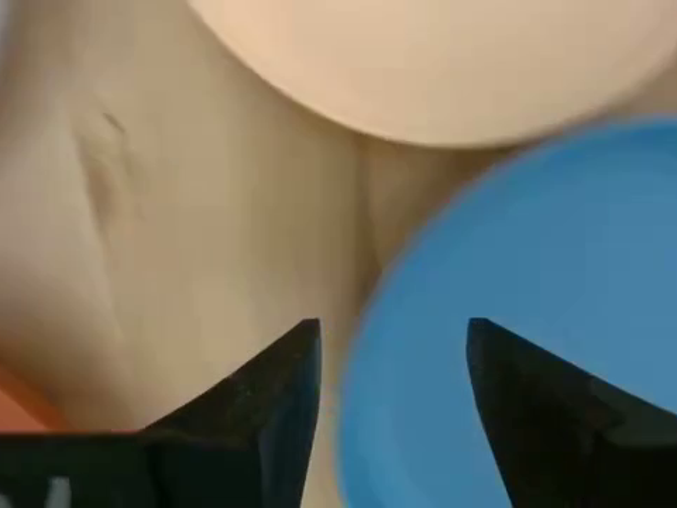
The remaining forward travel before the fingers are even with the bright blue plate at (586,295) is 5.9 centimetres.
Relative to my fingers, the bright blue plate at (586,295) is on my right.
